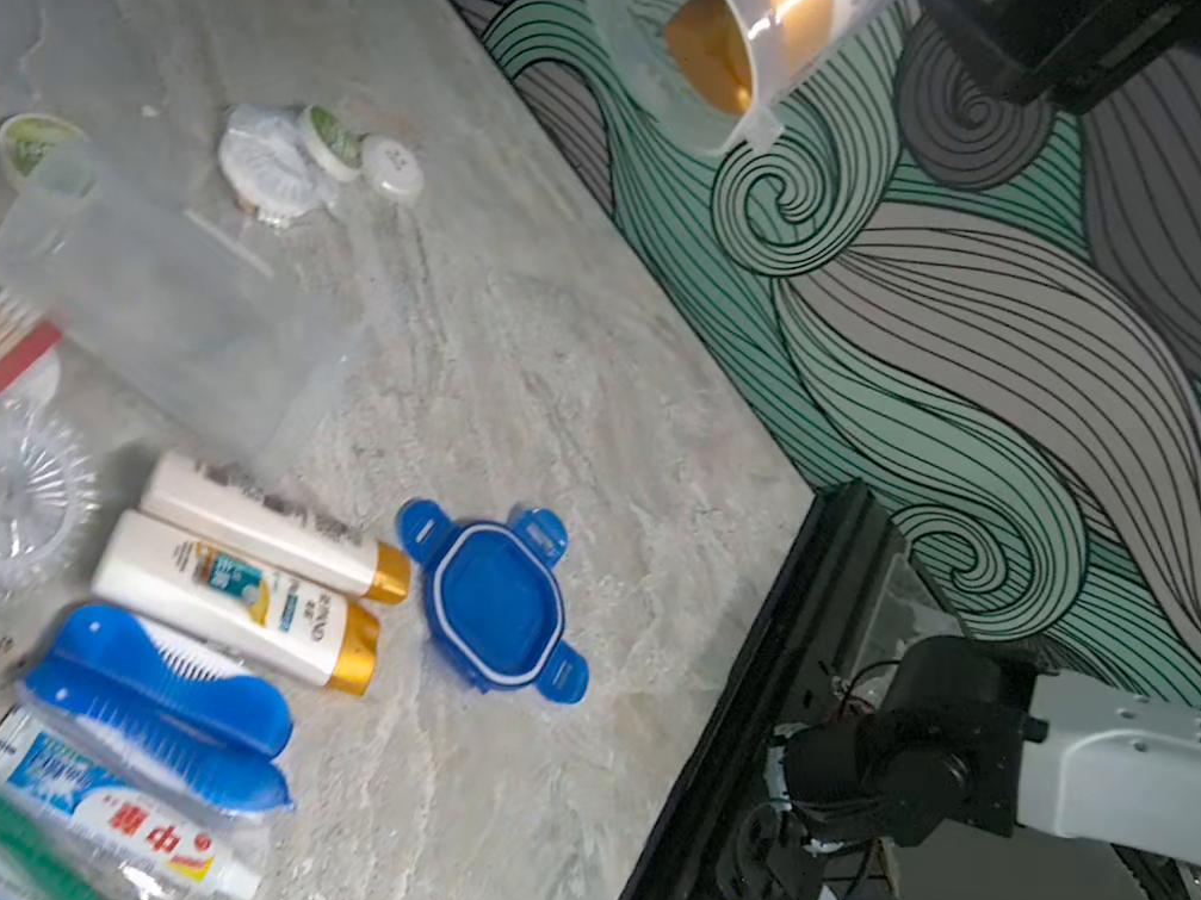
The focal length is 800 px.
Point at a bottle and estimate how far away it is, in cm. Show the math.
Pixel: (284, 622)
Edges: (108, 548), (374, 658)
Span in pixels = sqrt((374 - 108)^2 + (658 - 548)^2) = 288 px
Actual span: about 11.6 cm
Distance from the camera = focal length * actual span / span in pixels = 800 * 11.6 / 288 = 32.2 cm
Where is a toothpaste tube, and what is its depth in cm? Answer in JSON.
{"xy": [30, 762], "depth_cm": 28.5}
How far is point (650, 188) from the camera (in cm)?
71.1
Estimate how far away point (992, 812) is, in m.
0.386
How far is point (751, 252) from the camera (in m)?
0.689
